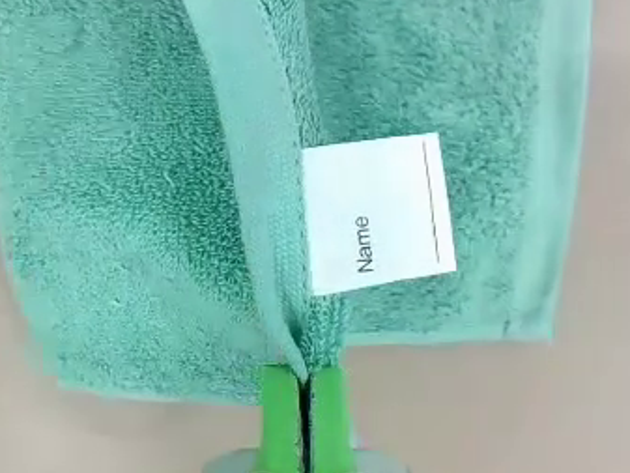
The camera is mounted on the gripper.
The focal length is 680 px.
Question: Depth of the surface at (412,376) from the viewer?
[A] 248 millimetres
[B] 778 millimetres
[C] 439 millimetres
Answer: [A] 248 millimetres

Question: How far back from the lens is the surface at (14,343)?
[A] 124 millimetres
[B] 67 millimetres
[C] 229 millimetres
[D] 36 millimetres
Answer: [C] 229 millimetres

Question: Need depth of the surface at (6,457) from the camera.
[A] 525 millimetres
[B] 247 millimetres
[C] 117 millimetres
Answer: [B] 247 millimetres

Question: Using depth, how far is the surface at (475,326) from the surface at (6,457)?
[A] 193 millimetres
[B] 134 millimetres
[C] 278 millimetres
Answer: [A] 193 millimetres

